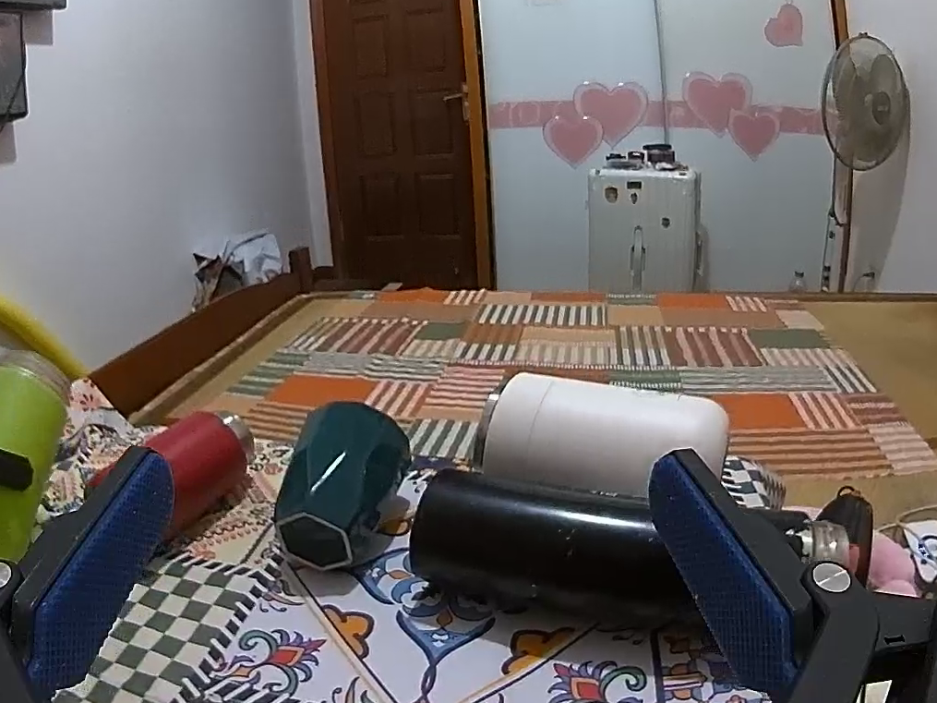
Q1. Seen from the camera, in which direction would pushing the dark teal cup located at column 342, row 485 sideways never bring it nearer to the white cup located at column 601, row 434: right or left?
A1. Left

Q2. Which image direction, right or left, takes a centred tool toward the red cup located at column 199, row 466?
A2. Left

Q3. To tow the black cup located at column 546, row 540 farther from the red cup located at column 199, row 466, which way should the robot drag it, left or right?
A3. Right

Q4. Which way should I push the black cup located at column 546, row 540 to get it farther from the dark teal cup located at column 342, row 485: right or left, from the camera's view?
A4. Right

